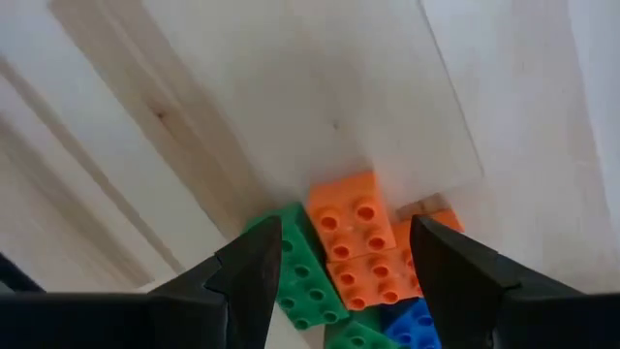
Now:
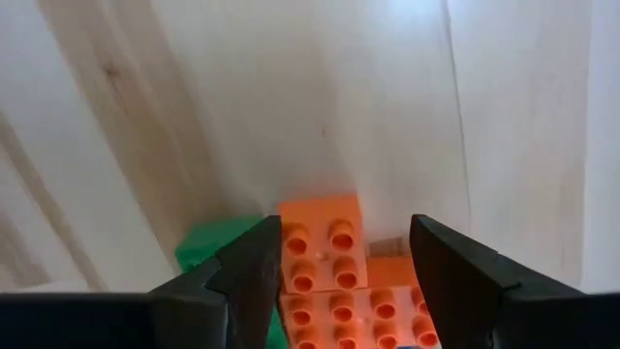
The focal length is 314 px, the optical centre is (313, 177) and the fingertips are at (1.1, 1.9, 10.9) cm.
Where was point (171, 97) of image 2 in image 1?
[208, 122]
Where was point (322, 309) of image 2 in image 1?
[362, 270]
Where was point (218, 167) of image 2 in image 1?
[256, 168]
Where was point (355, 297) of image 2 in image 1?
[387, 256]
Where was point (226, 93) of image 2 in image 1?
[248, 109]
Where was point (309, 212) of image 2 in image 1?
[333, 195]
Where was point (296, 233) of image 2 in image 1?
[326, 213]
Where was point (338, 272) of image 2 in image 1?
[368, 239]
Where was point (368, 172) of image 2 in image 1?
[381, 150]
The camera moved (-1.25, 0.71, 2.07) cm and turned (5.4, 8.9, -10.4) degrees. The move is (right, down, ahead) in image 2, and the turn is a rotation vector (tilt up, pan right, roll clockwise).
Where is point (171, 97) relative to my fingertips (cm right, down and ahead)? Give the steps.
In image 1: (208, 122)
Lens distortion: small
Without the rotation = (208, 122) rotated by (-5.4, -8.9, 10.4) degrees = (163, 126)
Parallax in y = 126 - 97 = 29 px
Pixels from centre = 126 - 177 = -51 px
Depth = (focal length · move down - pixels from centre · move ahead) / parallax = (314 · 0.71 - (-51) · 2.07) / 29 = (222.94 - (-105.57)) / 29 = 328.51 / 29 = 11.3 cm
Right of the camera = (x - centre x) · depth / focal length = (171 - 313) · 11.3 / 314 = -5.1 cm
Down from the camera = (y - centre y) · depth / focal length = (97 - 177) · 11.3 / 314 = -2.9 cm
From the fingertips = (right, down, depth) - fingertips = (-5.1, -2.9, 11.3) - (1.1, 1.9, 10.9) = (-6.2, -4.8, 0.4) cm
If I closed now, would that point be between the fingertips? no
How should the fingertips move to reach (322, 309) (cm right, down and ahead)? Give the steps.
In image 1: (362, 270)
Lens distortion: small
Without the rotation = (362, 270) rotated by (-5.4, -8.9, 10.4) degrees = (293, 305)
Parallax in x = 293 - 322 = -29 px
Pixels from centre = 293 - 313 = -20 px
Depth = (focal length · move right - pixels from centre · move ahead) / parallax = (314 · (-1.25) - (-20) · 2.07) / (-29) = (-392.5 - (-41.4)) / (-29) = -351.1 / (-29) = 12.1 cm
Right of the camera = (x - centre x) · depth / focal length = (322 - 313) · 12.1 / 314 = 0.3 cm
Down from the camera = (y - centre y) · depth / focal length = (309 - 177) · 12.1 / 314 = 5.1 cm
From the fingertips = (right, down, depth) - fingertips = (0.3, 5.1, 12.1) - (1.1, 1.9, 10.9) = (-0.8, 3.2, 1.2) cm
If I closed now, would that point be between the fingertips? no
